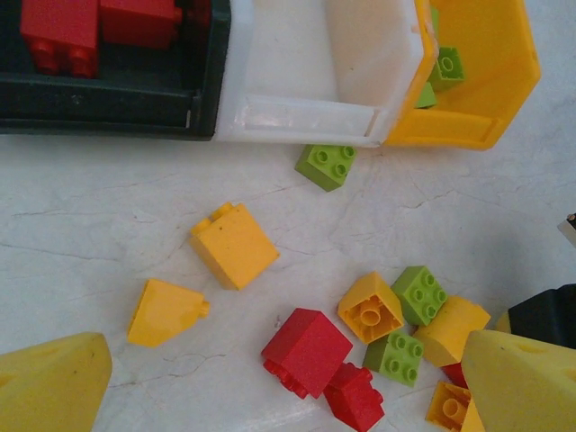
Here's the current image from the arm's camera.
farther of the black bin seen at (x=109, y=112) and point (x=367, y=232) = Point (x=367, y=232).
the black bin seen at (x=109, y=112) / point (x=401, y=216) distance = 222 mm.
sensor-to-point (x=401, y=216) distance = 288 mm.
